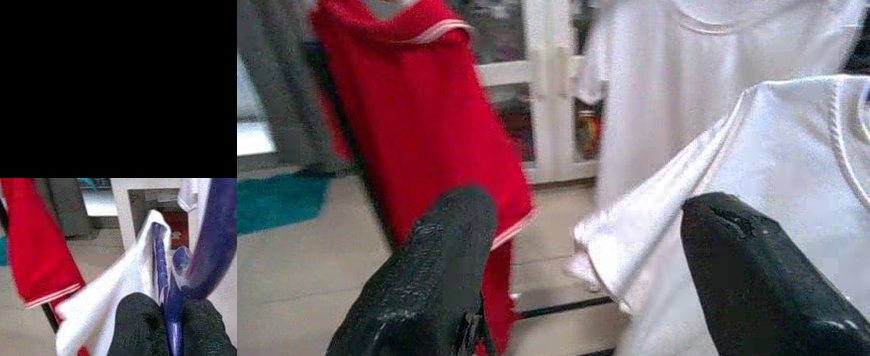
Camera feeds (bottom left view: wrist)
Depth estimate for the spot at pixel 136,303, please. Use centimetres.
8.1
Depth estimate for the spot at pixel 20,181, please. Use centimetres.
46.7
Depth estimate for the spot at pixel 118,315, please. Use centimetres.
7.9
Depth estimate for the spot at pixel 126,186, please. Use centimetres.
120.9
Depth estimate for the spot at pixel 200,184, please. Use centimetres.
60.8
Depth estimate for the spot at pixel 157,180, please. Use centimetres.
114.2
